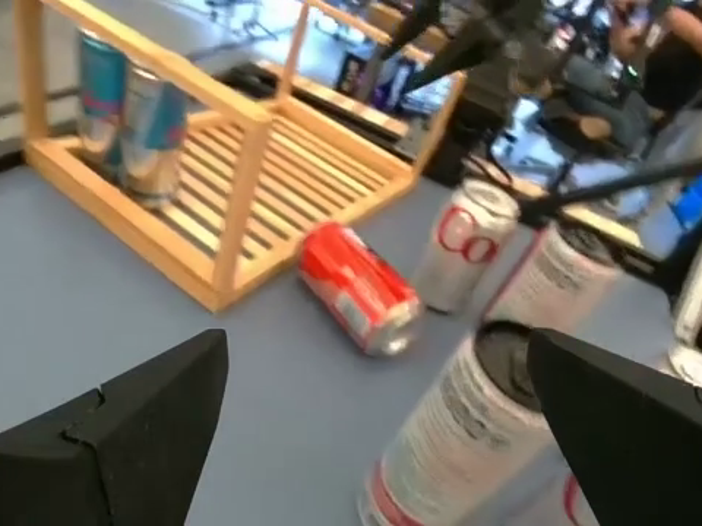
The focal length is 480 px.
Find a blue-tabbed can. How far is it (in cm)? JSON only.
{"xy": [157, 101], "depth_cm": 36.4}
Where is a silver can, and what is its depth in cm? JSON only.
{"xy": [474, 433], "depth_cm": 20.5}
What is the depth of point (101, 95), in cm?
38.1
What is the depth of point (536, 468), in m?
0.353
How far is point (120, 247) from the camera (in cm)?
39.2
